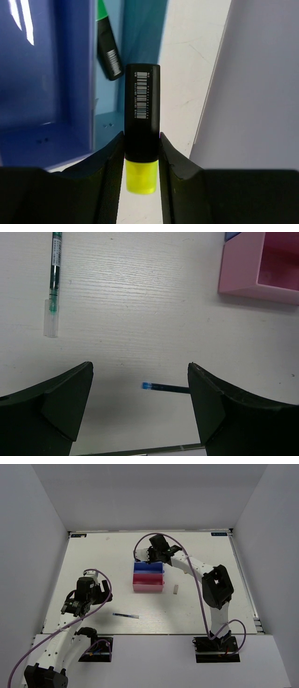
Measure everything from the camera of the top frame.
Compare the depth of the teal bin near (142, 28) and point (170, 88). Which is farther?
point (170, 88)

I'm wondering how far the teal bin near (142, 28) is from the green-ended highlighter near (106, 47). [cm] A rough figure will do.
4 cm

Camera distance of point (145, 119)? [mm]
131 mm

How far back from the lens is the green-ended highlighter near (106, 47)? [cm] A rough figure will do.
20 cm

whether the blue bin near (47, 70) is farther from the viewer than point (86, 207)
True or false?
true

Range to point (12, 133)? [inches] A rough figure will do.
7 in

